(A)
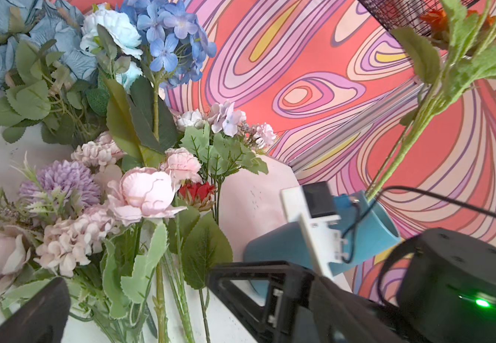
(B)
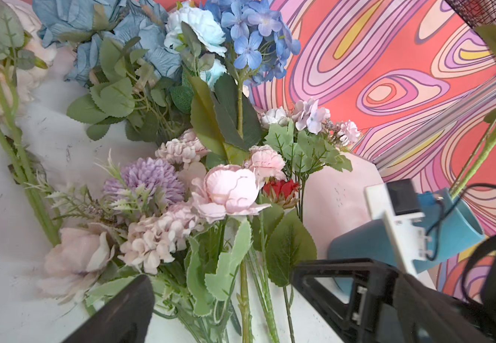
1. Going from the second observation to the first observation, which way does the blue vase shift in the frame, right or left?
left
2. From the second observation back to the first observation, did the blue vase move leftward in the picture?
yes
